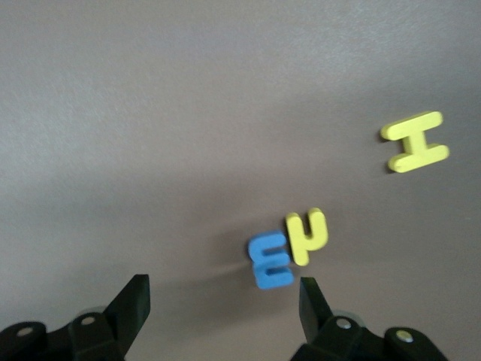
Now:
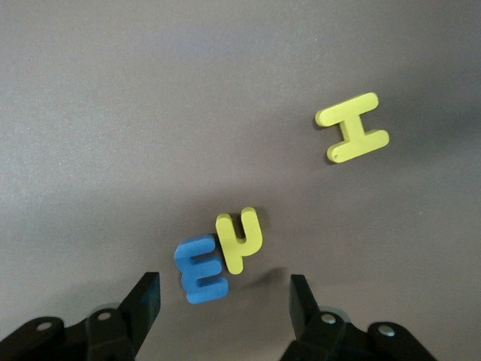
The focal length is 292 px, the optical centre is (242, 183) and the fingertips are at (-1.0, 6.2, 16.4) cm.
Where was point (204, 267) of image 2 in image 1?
[274, 258]
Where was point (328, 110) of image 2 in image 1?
[395, 126]
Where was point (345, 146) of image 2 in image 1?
[408, 158]
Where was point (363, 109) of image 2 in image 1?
[427, 126]
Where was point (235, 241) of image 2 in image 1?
[303, 237]
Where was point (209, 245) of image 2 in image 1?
[280, 240]
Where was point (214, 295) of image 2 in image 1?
[281, 282]
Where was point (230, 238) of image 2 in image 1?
[299, 234]
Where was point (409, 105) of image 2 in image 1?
[469, 123]
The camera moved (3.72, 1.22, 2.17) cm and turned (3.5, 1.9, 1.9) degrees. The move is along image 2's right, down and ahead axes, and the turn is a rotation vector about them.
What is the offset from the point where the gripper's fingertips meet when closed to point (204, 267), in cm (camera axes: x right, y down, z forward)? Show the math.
In image 1: (274, 258)
Lens distortion: small
Corrected for the turn = (274, 258) rotated by (-3.5, -1.9, -1.9) degrees = (268, 276)
Disparity in x = 268 - 204 = 64 px
Pixels from centre = 268 - 242 = 26 px
Depth = (focal length × move right - pixels from centre × move ahead) / disparity = (292 × 3.72 - 26 × 2.17) / 64 = (1086.24 - 56.42) / 64 = 1029.82 / 64 = 16.1 cm
Right of the camera = (x - centre x) × depth / focal length = (204 - 242) × 16.1 / 292 = -2.1 cm
Down from the camera = (y - centre y) × depth / focal length = (267 - 183) × 16.1 / 292 = 4.6 cm
Offset = (right, down, depth) - fingertips = (-2.1, 4.6, 16.1) - (-1.0, 6.2, 16.4) = (-1.1, -1.6, -0.3) cm
Between the fingers? maybe
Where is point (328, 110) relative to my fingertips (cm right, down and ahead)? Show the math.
In image 1: (395, 126)
Lens distortion: small
Corrected for the turn = (395, 126) rotated by (-3.5, -1.9, -1.9) degrees = (380, 140)
Disparity in x = 380 - 328 = 52 px
Pixels from centre = 380 - 242 = 138 px
Depth = (focal length × move right - pixels from centre × move ahead) / disparity = (292 × 3.72 - 138 × 2.17) / 52 = (1086.24 - 299.46) / 52 = 786.78 / 52 = 15.1 cm
Right of the camera = (x - centre x) × depth / focal length = (328 - 242) × 15.1 / 292 = 4.4 cm
Down from the camera = (y - centre y) × depth / focal length = (110 - 183) × 15.1 / 292 = -3.8 cm
Offset = (right, down, depth) - fingertips = (4.4, -3.8, 15.1) - (-1.0, 6.2, 16.4) = (5.4, -10.0, -1.3) cm
Between the fingers? no
